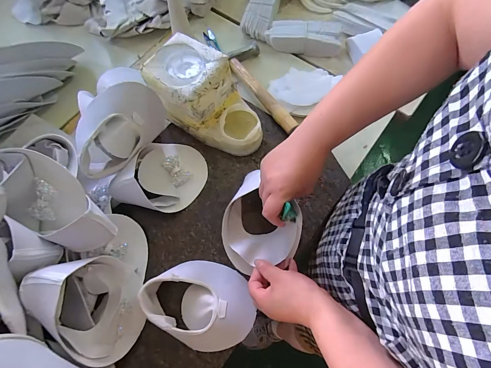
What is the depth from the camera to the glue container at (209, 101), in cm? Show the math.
Edge pixels: (174, 34), (249, 154)
Physical size parallel to the image plane ~ 25.1 cm
Apparent size = sqrt((249 - 174)**2 + (154 - 34)**2) = 142 px
Focal length ~ 270 px
Depth = focal length * physical size / apparent size = 270 * 25.1 / 142 = 47.7 cm
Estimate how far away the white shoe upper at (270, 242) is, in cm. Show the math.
Edge pixels: (249, 172), (249, 275)
Physical size parallel to the image plane ~ 16.4 cm
Apparent size = 275 - 172 = 103 px
Depth = focal length * physical size / apparent size = 270 * 16.4 / 103 = 43.0 cm
